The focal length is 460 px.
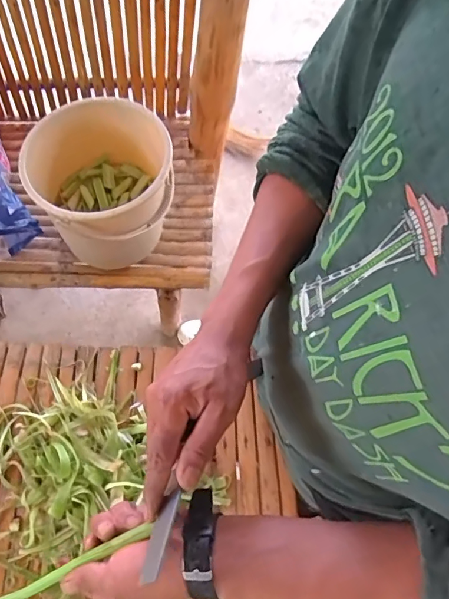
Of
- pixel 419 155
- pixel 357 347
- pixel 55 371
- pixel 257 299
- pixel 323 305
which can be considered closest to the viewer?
pixel 419 155

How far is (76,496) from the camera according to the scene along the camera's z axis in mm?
573

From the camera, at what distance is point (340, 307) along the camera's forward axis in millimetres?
341

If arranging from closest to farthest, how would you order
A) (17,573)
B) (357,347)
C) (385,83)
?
(385,83)
(357,347)
(17,573)

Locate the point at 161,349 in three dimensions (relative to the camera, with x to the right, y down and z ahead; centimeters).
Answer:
(-10.4, 8.2, 70.3)

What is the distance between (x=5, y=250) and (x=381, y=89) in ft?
3.58

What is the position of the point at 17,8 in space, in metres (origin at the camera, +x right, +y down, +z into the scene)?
(-0.504, -0.694, 1.062)

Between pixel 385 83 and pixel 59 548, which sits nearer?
pixel 385 83

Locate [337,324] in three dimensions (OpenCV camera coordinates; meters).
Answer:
(0.076, 0.020, 0.345)

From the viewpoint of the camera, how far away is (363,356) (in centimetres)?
31.8

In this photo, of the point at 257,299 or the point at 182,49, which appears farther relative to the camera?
the point at 182,49

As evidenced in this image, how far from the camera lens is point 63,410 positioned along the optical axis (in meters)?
0.63

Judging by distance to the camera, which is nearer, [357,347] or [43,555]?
[357,347]

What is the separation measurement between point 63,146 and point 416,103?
909 mm

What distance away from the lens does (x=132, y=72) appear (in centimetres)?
125.2

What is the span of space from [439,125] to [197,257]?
0.95 meters

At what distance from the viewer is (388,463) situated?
0.34m

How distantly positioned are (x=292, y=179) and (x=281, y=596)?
1.140 feet

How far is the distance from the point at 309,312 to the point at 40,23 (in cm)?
113.0

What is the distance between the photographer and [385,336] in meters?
0.29

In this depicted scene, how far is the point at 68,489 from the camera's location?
575 millimetres

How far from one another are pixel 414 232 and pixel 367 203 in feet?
0.13

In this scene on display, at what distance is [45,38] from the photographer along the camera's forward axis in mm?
1145
